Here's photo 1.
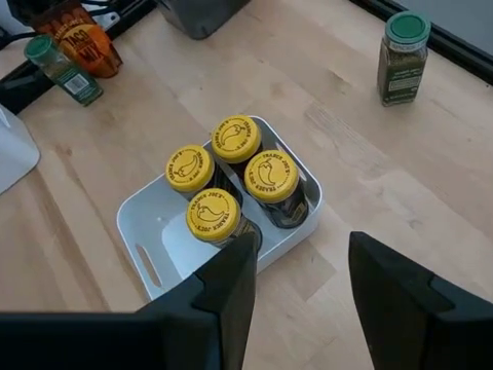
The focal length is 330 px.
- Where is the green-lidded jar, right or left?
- Left
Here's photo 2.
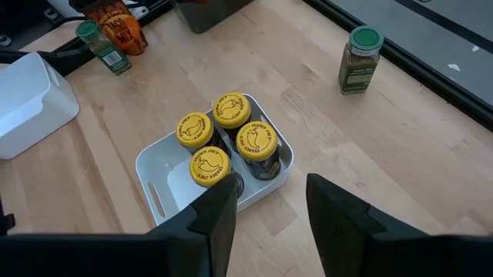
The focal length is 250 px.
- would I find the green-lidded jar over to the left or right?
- Left
